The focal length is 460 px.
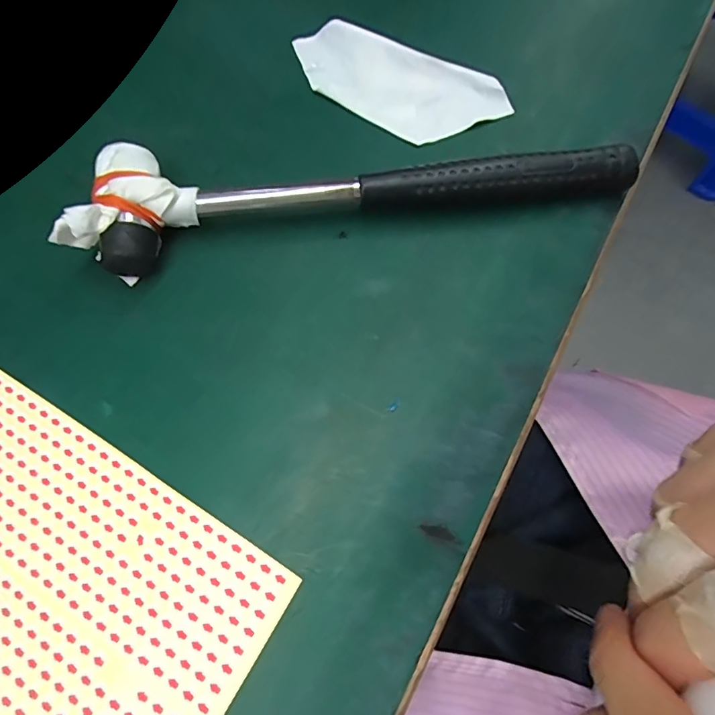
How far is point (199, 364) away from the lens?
0.684ft

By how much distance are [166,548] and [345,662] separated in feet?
0.267

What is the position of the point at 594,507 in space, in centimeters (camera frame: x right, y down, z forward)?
(14.2, 9.0, 27.9)

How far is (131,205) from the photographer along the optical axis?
0.207m

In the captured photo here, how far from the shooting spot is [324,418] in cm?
20.0

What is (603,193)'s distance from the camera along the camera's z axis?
222 millimetres

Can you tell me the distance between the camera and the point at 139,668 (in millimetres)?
171

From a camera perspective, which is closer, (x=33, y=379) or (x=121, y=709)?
(x=121, y=709)

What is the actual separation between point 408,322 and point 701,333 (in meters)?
1.059

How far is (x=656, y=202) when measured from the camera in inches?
41.91

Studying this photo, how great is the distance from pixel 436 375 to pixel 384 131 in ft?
0.449

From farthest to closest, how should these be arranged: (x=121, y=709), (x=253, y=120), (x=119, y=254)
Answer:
(x=253, y=120) > (x=119, y=254) > (x=121, y=709)

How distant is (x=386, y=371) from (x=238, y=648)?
122 millimetres

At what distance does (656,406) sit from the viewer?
31.6 cm

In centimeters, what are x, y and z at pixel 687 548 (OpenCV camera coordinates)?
(8.2, 4.7, 11.5)

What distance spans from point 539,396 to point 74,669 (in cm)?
21.1

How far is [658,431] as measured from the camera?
293 mm

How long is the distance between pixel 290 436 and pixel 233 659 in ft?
0.276

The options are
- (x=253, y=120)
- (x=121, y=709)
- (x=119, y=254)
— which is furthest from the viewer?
(x=253, y=120)

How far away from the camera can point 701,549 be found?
113 mm

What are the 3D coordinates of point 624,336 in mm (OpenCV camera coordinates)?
(608, -48, 1054)

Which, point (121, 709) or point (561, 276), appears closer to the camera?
point (121, 709)

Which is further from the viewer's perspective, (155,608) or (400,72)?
(400,72)
